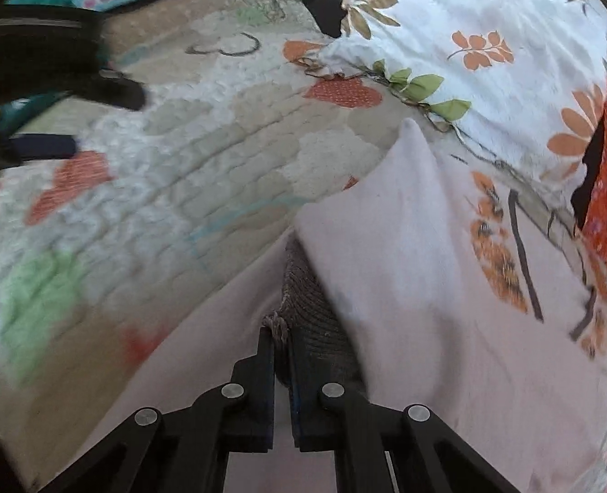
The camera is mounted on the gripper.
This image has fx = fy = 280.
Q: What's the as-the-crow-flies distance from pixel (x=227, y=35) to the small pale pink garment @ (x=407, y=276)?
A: ~18.0 in
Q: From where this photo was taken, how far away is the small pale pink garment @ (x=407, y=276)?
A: Its depth is about 6.0 in.
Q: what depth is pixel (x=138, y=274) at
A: About 5.9 in from the camera.
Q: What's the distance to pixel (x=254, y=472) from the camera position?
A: Pixel (x=254, y=472) sits about 3.8 in away.
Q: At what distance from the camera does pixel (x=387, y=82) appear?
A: Close to 12.5 in.
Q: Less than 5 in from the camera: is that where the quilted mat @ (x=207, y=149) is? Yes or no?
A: No.
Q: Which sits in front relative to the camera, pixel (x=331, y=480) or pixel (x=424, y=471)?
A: pixel (x=424, y=471)
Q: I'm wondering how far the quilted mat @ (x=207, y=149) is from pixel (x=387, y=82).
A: That's roughly 10.2 in.
